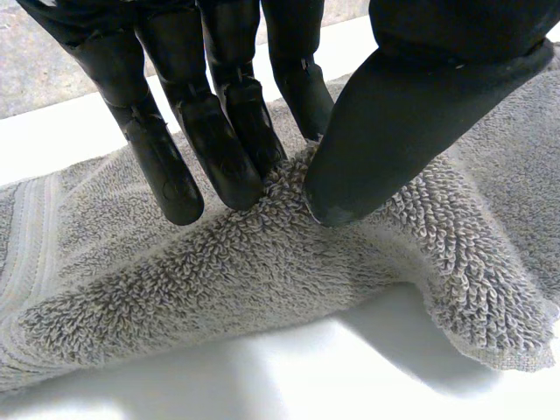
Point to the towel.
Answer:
(262, 270)

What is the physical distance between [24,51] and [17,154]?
0.722ft

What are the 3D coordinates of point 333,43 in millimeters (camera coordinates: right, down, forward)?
(106, -339, 682)

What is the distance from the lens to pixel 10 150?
0.451 m

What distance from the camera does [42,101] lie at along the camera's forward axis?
22.84 inches

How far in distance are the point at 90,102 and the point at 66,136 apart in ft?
0.426

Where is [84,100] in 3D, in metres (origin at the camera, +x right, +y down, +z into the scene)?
(-0.337, -0.194, 0.585)

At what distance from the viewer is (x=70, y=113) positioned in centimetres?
53.7

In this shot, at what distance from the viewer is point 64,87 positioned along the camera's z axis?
59.0 centimetres

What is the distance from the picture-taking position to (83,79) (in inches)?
23.65

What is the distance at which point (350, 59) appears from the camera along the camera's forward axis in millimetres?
574

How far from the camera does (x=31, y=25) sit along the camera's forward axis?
0.535 meters

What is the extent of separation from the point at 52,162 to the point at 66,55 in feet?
0.891

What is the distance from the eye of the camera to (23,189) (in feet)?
0.916
